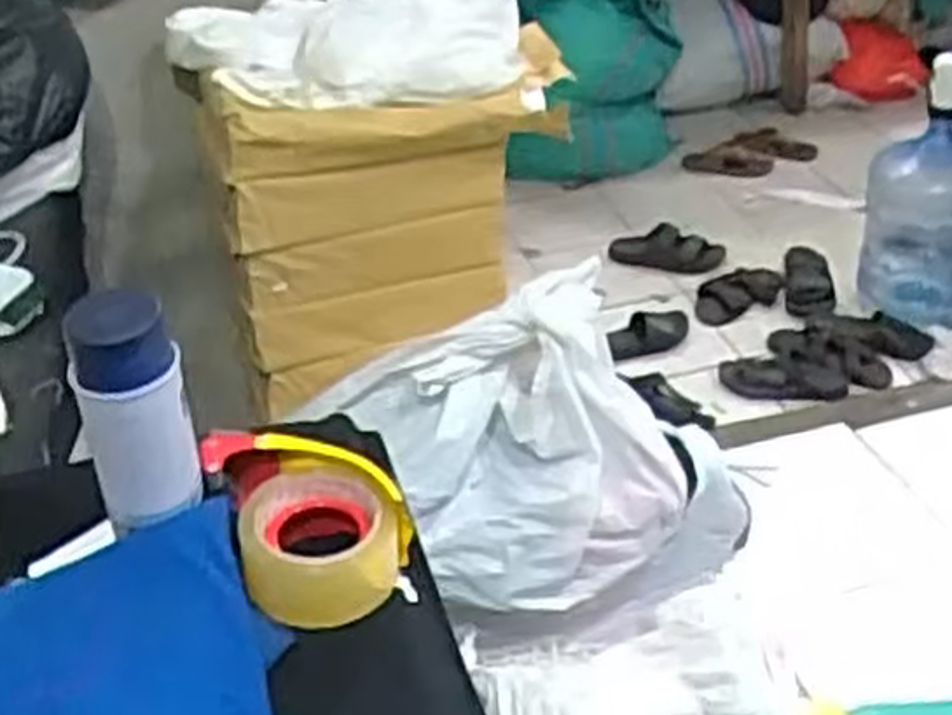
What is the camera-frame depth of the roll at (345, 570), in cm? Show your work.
Opposite edges: (313, 458), (313, 629)
Real span across the view: about 11.2 cm
Span in the image = 629 - 458 = 171 px
Focal length: about 1250 px
Distance = focal length * real span / span in the image = 1250 * 11.2 / 171 = 81.9 cm
